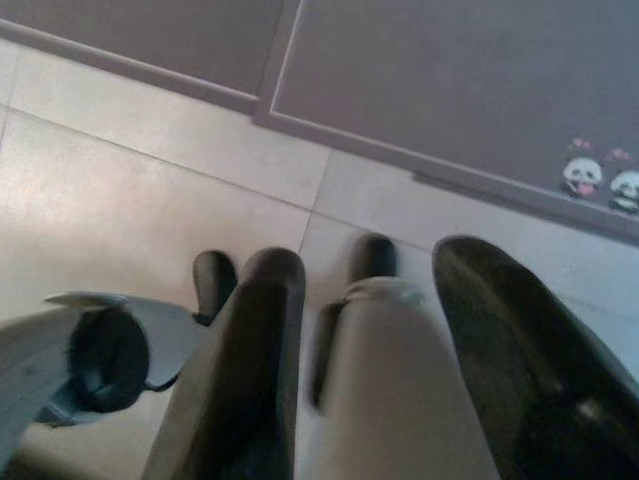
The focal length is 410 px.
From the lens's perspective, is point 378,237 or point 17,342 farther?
point 378,237

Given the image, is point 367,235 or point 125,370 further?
point 367,235

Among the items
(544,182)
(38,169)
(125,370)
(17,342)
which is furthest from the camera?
(38,169)

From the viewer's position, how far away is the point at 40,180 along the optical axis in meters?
0.685

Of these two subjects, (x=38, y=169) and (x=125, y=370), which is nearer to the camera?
(x=125, y=370)

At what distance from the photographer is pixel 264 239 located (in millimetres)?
632

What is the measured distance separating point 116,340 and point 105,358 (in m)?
0.017

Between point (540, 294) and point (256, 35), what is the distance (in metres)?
0.618

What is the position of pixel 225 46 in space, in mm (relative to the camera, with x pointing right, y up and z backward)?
(-140, 289, -601)

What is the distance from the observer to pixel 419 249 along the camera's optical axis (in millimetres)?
595

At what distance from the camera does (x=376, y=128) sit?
578 mm

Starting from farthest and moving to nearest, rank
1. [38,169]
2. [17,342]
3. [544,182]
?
1. [38,169]
2. [544,182]
3. [17,342]

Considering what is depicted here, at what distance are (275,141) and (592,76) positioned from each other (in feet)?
1.416

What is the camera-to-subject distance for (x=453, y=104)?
0.554 metres

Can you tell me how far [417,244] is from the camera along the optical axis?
0.595m

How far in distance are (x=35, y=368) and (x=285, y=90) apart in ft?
1.531

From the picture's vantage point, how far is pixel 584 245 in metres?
0.550

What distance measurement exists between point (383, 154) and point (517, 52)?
215 mm

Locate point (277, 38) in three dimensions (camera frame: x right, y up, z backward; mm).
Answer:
(-61, 293, -584)

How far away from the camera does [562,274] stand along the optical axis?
0.563 meters

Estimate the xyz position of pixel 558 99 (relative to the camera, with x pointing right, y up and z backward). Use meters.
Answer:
(0.314, 0.184, -0.527)

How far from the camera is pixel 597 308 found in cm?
55.6

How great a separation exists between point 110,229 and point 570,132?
2.307 feet
